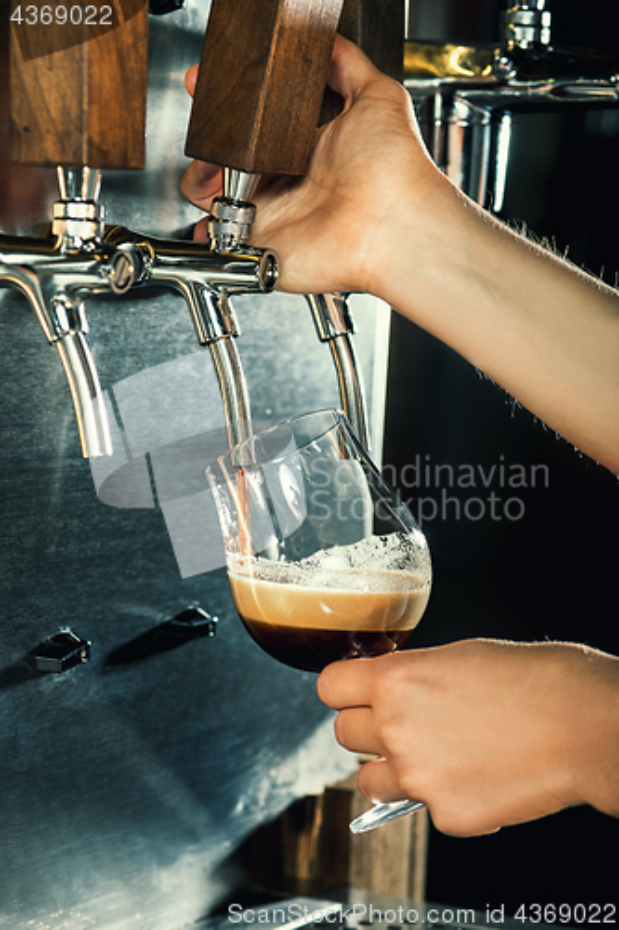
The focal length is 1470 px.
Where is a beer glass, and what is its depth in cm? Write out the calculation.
Pixel: (318, 551)
Edges: (277, 425), (408, 811)
Size in pixels = √((408 − 277)² + (811 − 425)²) = 408 px
Real size ≈ 17.5 cm
Distance from the camera = focal length × real size / size in pixels = 1470 × 17.5 / 408 = 63.1 cm
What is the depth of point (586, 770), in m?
0.594
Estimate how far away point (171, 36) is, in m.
0.778
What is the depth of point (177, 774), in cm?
83.8
